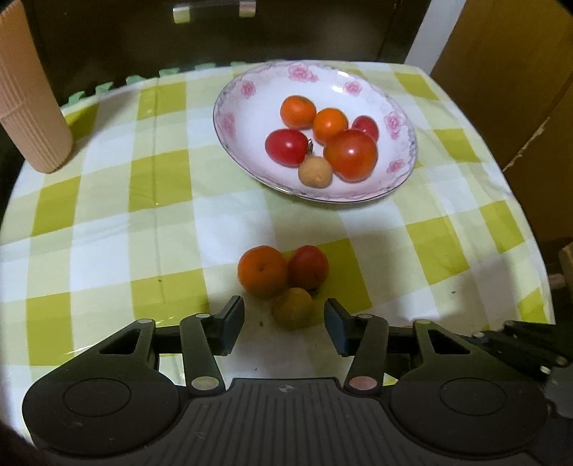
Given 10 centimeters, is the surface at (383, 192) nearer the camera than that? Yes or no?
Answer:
No
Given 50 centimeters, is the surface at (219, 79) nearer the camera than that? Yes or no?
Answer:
Yes
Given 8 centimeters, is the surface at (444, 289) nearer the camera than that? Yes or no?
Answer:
No
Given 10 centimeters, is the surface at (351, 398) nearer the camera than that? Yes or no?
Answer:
Yes
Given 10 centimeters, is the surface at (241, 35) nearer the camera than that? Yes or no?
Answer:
No
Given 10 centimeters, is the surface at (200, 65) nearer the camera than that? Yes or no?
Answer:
No
